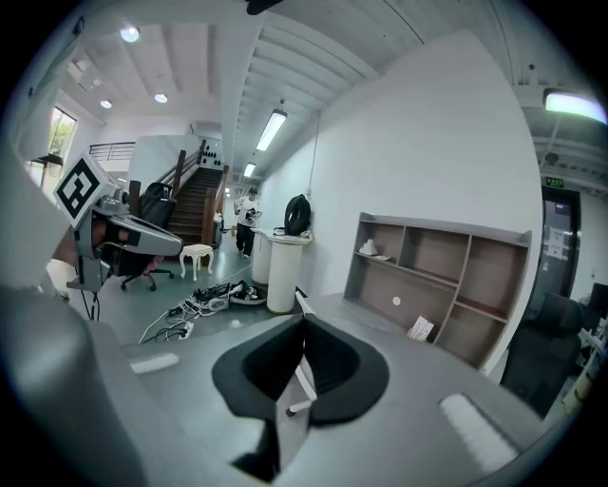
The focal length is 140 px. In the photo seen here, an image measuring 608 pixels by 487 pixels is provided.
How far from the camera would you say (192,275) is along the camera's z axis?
1.71 m

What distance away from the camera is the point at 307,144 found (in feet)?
6.42

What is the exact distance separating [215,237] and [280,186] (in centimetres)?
201.7

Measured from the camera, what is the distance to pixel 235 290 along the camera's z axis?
1.35 metres

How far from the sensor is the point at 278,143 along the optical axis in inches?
108.34

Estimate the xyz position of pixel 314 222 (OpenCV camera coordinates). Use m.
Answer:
(0.129, -0.248, 1.641)

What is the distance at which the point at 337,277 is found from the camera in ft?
4.11

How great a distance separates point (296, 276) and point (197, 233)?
94.22 inches

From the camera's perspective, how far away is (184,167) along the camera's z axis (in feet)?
11.20

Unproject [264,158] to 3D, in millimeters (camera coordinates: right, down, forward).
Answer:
(-1070, -2327, 3514)

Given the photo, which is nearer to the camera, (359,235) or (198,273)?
(359,235)

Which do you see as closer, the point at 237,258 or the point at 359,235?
the point at 359,235

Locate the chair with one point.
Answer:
[304,381]

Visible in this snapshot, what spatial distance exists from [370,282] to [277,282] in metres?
0.83

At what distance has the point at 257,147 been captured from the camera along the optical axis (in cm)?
234.3

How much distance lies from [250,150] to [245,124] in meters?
1.06

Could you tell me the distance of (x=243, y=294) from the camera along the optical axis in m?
1.34

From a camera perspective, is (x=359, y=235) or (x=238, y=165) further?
(x=238, y=165)
